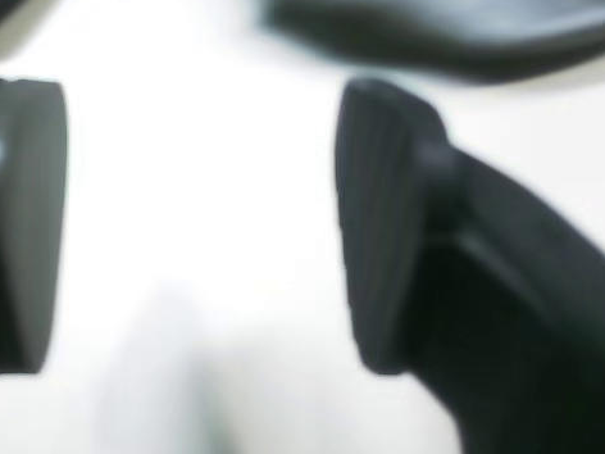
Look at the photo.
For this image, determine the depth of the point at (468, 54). The point at (468, 54) sits about 17.5 centimeters away.
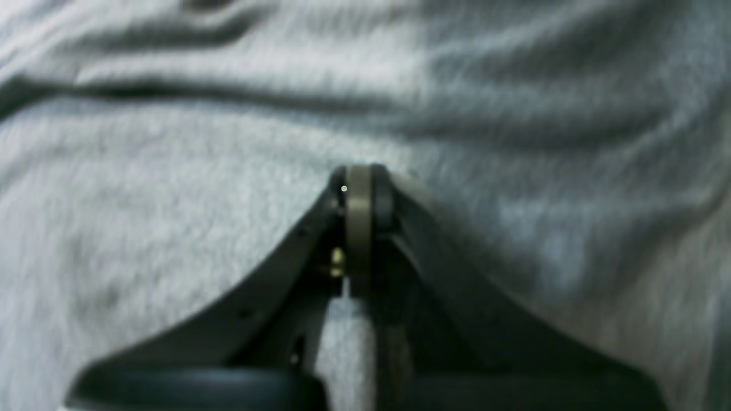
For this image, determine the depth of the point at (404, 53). The point at (404, 53) sits about 12.4 centimeters away.
